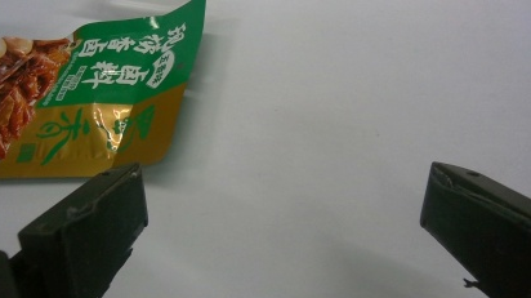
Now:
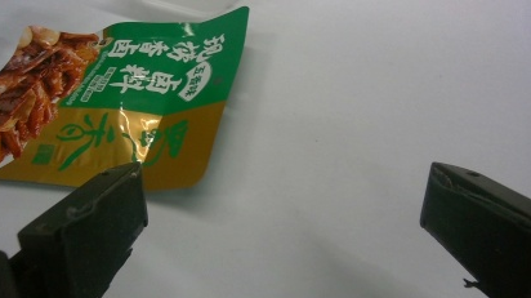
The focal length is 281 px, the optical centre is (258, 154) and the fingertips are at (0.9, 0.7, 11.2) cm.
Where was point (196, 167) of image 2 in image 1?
[162, 143]
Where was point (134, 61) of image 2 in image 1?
[103, 58]
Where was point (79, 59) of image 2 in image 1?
[52, 63]
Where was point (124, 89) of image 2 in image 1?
[95, 85]
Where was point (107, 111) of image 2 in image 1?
[81, 106]
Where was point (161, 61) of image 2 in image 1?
[129, 55]
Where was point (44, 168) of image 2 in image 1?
[28, 164]
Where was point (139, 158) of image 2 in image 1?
[114, 144]
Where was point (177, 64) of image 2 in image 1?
[143, 56]
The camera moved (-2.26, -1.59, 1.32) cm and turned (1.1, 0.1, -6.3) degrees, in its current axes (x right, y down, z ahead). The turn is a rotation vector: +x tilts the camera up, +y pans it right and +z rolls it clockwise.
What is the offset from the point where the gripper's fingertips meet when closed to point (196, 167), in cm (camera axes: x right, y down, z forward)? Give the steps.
Same point in image 1: (162, 143)
Lens distortion: small
With the camera's turn undone = (162, 143) rotated by (-1.1, -0.1, 6.3) degrees = (163, 138)
Disparity in x = 163 − 196 = -33 px
Pixels from centre = 163 − 258 = -95 px
Depth = (focal length × move right − pixels from centre × move ahead) / disparity = (281 × (-2.26) − (-95) × 1.32) / (-33) = (-635.06 − (-125.4)) / (-33) = -509.66 / (-33) = 15.4 cm
Right of the camera = (x − centre x) × depth / focal length = (196 − 258) × 15.4 / 281 = -3.4 cm
Down from the camera = (y − centre y) × depth / focal length = (167 − 154) × 15.4 / 281 = 0.7 cm
From the fingertips = (right, down, depth) − fingertips = (-3.4, 0.7, 15.4) − (0.9, 0.7, 11.2) = (-4.3, 0.0, 4.2) cm
Between the fingers? no
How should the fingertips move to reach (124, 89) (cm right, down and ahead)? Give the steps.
Same point in image 1: (95, 85)
Lens distortion: small
With the camera's turn undone = (95, 85) rotated by (-1.1, -0.1, 6.3) degrees = (103, 73)
Disparity in x = 103 − 124 = -21 px
Pixels from centre = 103 − 258 = -155 px
Depth = (focal length × move right − pixels from centre × move ahead) / disparity = (281 × (-2.26) − (-155) × 1.32) / (-21) = (-635.06 − (-204.6)) / (-21) = -430.46 / (-21) = 20.5 cm
Right of the camera = (x − centre x) × depth / focal length = (124 − 258) × 20.5 / 281 = -9.8 cm
Down from the camera = (y − centre y) × depth / focal length = (89 − 154) × 20.5 / 281 = -4.7 cm
From the fingertips = (right, down, depth) − fingertips = (-9.8, -4.7, 20.5) − (0.9, 0.7, 11.2) = (-10.7, -5.4, 9.3) cm
Between the fingers? no
